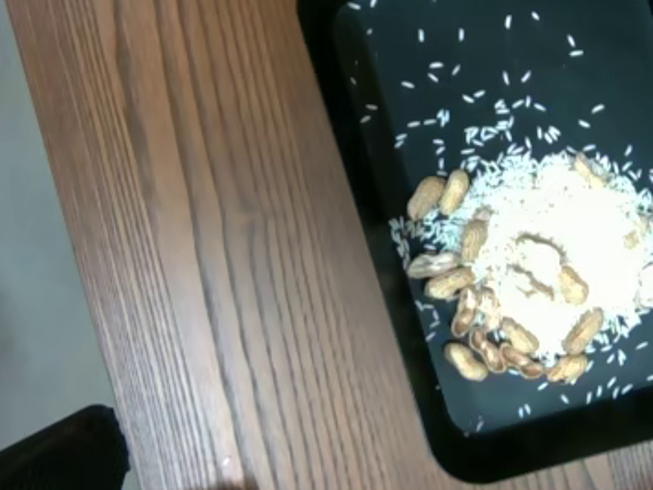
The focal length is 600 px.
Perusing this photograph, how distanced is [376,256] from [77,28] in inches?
8.53

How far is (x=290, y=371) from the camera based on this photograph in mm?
345

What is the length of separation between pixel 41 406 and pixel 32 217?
0.381m

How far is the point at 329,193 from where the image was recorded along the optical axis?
1.097 ft

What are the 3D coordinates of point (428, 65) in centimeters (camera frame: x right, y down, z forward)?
(5.6, -9.7, 31.6)

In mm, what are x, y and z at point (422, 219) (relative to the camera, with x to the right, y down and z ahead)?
(53, -14, 318)

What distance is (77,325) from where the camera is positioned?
49.71 inches

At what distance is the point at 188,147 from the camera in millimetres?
349

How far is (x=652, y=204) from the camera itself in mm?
294

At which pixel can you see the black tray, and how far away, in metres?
(591, 24), 0.297 metres

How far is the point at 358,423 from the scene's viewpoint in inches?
13.35

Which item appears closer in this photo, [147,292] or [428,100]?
[428,100]

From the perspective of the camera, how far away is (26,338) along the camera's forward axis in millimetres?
1291

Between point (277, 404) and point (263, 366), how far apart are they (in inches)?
0.92

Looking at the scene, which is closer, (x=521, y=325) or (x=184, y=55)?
(x=521, y=325)

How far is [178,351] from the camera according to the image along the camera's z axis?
0.358 m

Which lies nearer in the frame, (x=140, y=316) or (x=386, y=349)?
(x=386, y=349)

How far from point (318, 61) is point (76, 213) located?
0.552 ft
